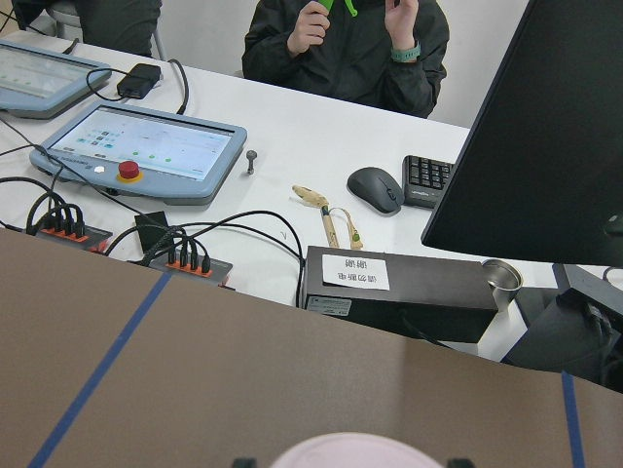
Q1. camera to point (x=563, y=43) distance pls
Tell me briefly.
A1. Point (x=563, y=43) sits 328 mm from the camera.

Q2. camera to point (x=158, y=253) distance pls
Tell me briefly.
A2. Point (x=158, y=253) sits 542 mm from the camera.

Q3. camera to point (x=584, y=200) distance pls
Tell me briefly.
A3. Point (x=584, y=200) sits 435 mm from the camera.

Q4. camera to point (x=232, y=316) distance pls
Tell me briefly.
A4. Point (x=232, y=316) sits 432 mm from the camera.

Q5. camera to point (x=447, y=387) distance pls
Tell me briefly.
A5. Point (x=447, y=387) sits 403 mm from the camera.

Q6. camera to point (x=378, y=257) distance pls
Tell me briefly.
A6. Point (x=378, y=257) sits 568 mm from the camera.

